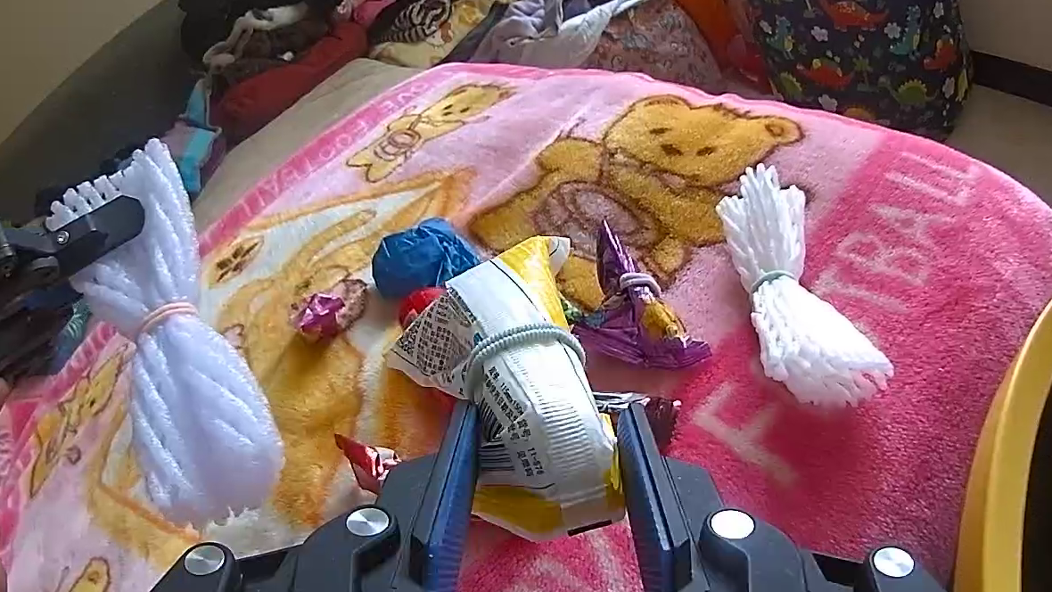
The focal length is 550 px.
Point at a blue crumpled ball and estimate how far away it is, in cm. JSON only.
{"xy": [420, 252], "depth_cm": 34.3}
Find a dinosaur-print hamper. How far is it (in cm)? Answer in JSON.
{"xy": [866, 29], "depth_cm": 85.2}
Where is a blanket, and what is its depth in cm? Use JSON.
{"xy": [866, 457], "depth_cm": 17.9}
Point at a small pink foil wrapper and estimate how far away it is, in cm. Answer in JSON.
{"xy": [326, 310], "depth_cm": 32.1}
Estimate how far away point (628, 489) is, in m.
0.10
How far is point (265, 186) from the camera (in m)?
0.71
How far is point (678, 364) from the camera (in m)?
0.24
